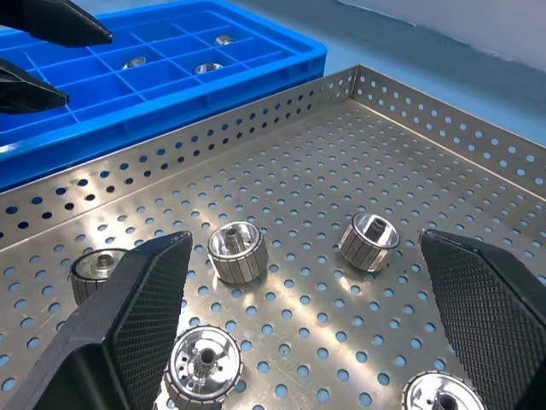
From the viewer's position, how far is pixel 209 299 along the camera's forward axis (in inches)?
8.94

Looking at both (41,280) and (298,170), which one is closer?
(41,280)

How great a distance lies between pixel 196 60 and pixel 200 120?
0.429 ft

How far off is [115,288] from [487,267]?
0.079 m

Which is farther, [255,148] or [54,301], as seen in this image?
[255,148]

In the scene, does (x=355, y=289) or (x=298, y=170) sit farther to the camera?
(x=298, y=170)

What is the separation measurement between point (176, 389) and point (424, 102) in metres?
0.352

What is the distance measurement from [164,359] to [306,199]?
0.769 feet

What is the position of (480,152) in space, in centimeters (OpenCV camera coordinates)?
(21.5, -5.0, 33.5)

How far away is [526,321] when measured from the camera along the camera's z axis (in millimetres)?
62

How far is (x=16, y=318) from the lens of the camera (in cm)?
21.1

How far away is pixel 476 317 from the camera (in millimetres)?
76

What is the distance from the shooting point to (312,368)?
197 millimetres

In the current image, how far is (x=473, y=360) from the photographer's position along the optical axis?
0.251 feet

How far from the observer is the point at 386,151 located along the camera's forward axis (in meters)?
0.356

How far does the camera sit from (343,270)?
9.78 inches

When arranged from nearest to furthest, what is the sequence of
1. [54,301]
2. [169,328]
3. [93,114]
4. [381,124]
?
[169,328], [54,301], [93,114], [381,124]

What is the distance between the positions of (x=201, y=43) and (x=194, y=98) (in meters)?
0.172

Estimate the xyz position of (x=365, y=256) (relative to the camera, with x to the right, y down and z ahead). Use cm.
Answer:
(6.8, 3.7, 23.3)

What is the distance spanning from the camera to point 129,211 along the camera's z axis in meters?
0.280

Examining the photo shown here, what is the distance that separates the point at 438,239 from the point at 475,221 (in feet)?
0.766

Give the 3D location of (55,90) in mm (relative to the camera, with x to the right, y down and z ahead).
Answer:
(-130, -69, 207)

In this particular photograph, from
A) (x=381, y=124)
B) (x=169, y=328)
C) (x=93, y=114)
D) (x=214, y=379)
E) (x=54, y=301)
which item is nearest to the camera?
(x=169, y=328)
